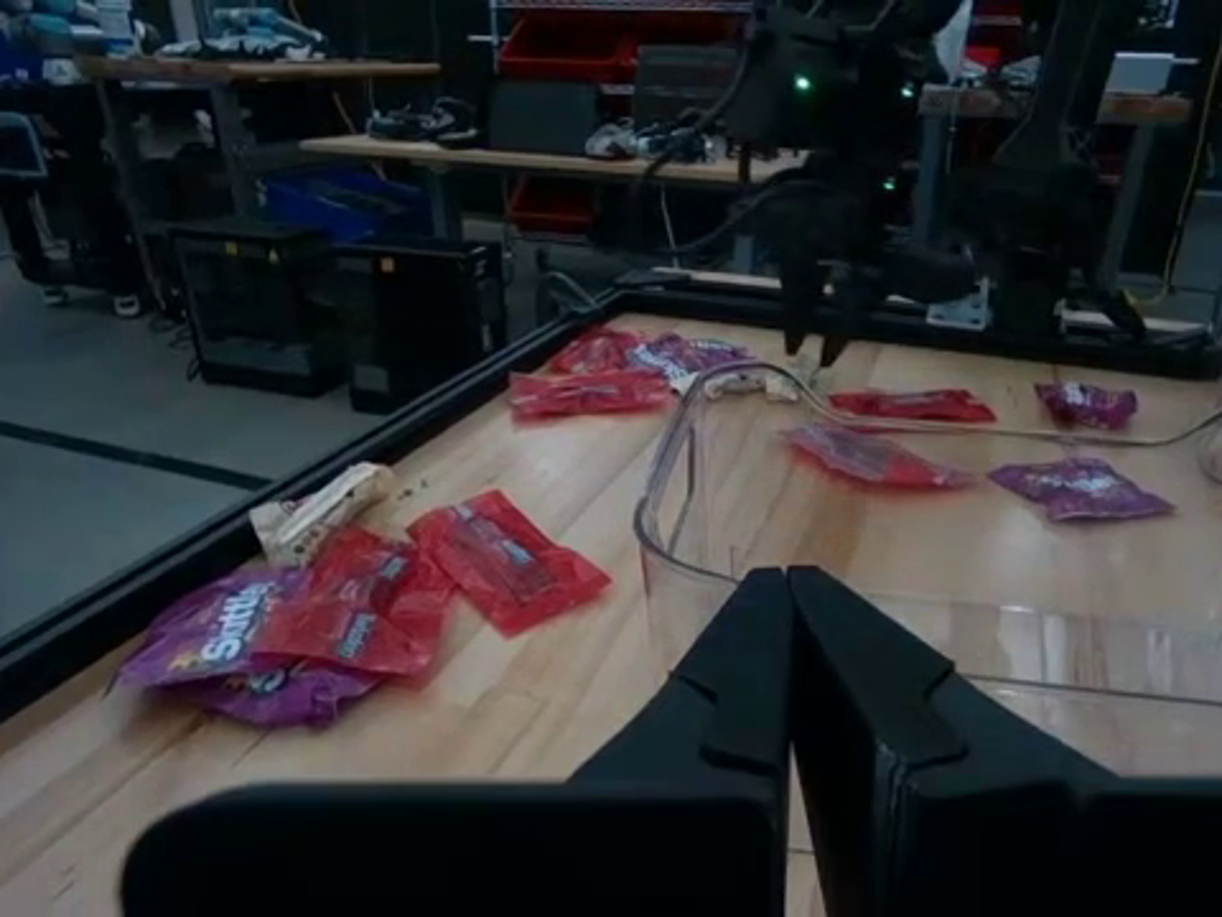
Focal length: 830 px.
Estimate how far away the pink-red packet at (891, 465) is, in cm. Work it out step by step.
Actual size ≈ 11.7 cm
Edge pixels: (786, 430), (958, 488)
Apparent size = √((958 - 786)² + (488 - 430)²) = 182 px
Distance = focal length · actual size / apparent size = 830 · 11.7 / 182 = 53.4 cm
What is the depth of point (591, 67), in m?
3.376
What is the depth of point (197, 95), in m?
3.163
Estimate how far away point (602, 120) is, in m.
2.808
